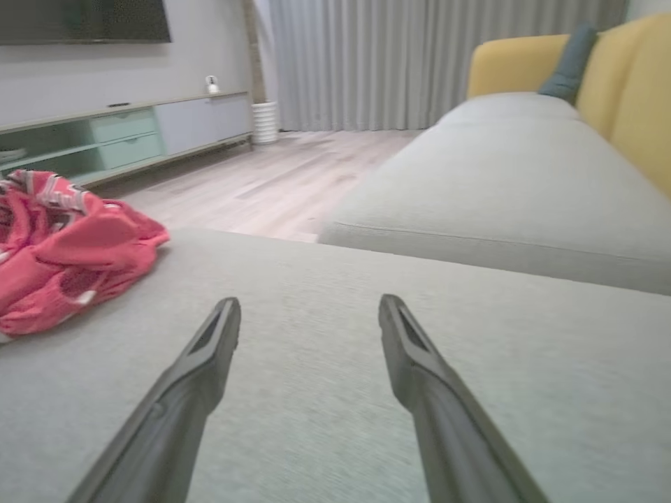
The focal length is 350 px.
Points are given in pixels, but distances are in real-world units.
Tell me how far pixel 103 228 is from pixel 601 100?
169.8 cm

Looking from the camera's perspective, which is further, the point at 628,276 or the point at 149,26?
the point at 149,26

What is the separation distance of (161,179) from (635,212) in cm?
256.9

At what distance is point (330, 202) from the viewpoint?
5.668 ft

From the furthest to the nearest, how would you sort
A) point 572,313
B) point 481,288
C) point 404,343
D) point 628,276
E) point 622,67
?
point 622,67 > point 628,276 > point 481,288 > point 572,313 > point 404,343

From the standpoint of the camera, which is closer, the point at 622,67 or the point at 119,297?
the point at 119,297

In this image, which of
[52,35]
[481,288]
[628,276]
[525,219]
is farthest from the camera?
[52,35]

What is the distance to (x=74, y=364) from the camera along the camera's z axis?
9.33 inches

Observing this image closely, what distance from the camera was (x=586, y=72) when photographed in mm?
1831

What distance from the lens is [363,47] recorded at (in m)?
3.44

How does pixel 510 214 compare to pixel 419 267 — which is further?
pixel 510 214

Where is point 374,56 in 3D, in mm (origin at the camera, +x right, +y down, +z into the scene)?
(364, -1836, 3436)

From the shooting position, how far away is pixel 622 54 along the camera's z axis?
1.26 meters

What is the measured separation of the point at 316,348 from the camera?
9.30 inches

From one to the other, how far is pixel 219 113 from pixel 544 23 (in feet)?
8.67

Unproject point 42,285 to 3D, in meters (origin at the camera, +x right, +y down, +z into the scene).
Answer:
(-0.257, 0.029, 0.276)

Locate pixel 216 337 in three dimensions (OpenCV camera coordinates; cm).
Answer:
(-3.1, 2.2, 8.6)

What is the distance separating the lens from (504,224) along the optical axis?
0.51m

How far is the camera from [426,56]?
3.29 m

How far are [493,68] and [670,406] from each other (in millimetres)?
2630

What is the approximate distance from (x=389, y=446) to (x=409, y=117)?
12.205 feet

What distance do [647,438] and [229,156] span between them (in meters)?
3.12

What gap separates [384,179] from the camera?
717 millimetres
